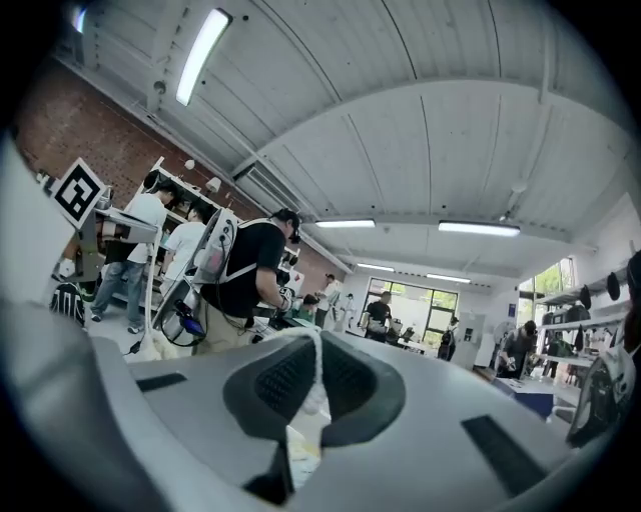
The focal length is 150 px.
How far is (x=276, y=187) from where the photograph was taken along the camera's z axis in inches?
101.22

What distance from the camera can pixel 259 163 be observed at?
218.1 cm

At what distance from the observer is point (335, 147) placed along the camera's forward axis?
1696mm

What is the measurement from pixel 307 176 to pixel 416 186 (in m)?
1.713

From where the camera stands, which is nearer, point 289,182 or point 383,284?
point 289,182

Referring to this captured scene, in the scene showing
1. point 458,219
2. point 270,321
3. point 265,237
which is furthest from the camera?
point 458,219

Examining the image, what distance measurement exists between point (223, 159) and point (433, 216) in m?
4.014

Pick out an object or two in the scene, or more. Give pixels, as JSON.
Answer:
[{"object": "cord", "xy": [315, 373]}]

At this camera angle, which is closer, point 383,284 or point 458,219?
point 458,219

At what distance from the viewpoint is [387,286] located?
503.1 cm

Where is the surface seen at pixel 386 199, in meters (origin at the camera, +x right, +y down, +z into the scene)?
(1.035, -0.957, 2.310)

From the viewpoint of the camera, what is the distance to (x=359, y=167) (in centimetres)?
189.0

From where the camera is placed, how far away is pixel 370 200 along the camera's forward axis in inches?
97.92

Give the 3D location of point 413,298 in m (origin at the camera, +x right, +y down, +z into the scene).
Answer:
(3.071, 1.427, 4.649)

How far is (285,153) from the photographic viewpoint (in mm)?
2002

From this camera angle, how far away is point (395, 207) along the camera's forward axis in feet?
7.901

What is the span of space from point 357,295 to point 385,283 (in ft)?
3.533

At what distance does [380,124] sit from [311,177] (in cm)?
140.5
